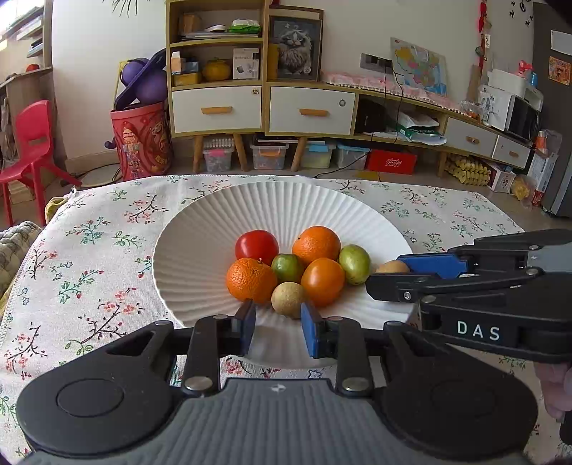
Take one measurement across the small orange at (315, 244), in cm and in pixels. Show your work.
Real size ≈ 4.0 cm
Edge pixels: (292, 249), (339, 240)
Size in the image = √((339 - 292)² + (249 - 240)²) = 48 px
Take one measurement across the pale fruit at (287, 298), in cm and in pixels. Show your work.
Real size ≈ 2.2 cm
Edge pixels: (283, 314), (293, 282)
Size in the image = √((293 - 283)² + (314 - 282)²) = 34 px
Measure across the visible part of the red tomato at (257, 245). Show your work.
Real size ≈ 3.5 cm
Edge pixels: (236, 241), (278, 250)
Size in the image = √((278 - 236)² + (250 - 241)²) = 43 px
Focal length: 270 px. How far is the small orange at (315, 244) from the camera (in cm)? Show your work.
Depth = focal length × real size / size in the image = 270 × 4.0 / 48 = 22.5 cm
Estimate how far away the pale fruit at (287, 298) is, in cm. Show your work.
Depth = focal length × real size / size in the image = 270 × 2.2 / 34 = 17.5 cm
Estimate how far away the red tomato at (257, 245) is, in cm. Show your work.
Depth = focal length × real size / size in the image = 270 × 3.5 / 43 = 22.0 cm
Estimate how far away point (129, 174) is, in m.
1.04
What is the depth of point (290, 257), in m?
0.20
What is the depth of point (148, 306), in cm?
19.5
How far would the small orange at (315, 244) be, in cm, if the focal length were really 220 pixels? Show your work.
Depth = focal length × real size / size in the image = 220 × 4.0 / 48 = 18.3 cm
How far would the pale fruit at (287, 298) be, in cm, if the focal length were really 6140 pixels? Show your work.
Depth = focal length × real size / size in the image = 6140 × 2.2 / 34 = 397.3 cm
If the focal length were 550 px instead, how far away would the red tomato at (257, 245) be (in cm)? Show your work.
Depth = focal length × real size / size in the image = 550 × 3.5 / 43 = 44.8 cm
